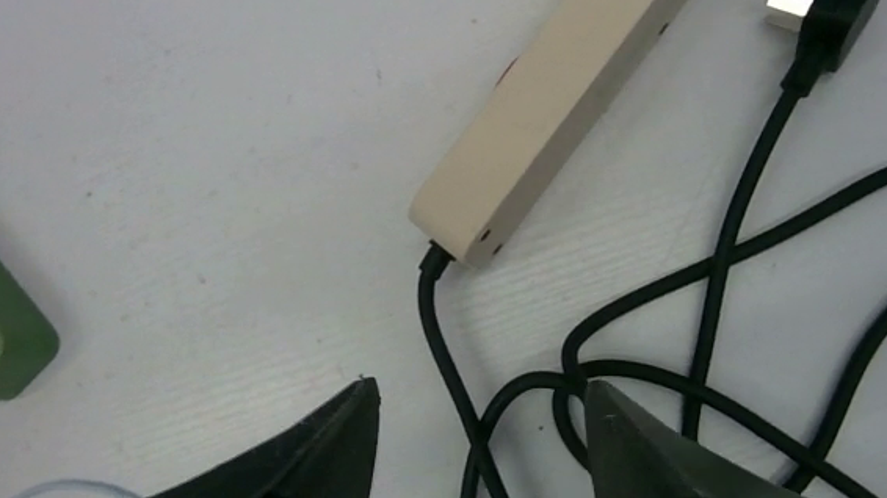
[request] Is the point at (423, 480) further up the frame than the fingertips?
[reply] No
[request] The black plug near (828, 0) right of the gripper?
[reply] Yes
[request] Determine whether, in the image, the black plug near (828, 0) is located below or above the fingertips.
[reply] Above
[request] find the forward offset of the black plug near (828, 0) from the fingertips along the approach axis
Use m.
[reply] 0.148 meters
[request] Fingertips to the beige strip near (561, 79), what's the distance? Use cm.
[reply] 12.9 centimeters
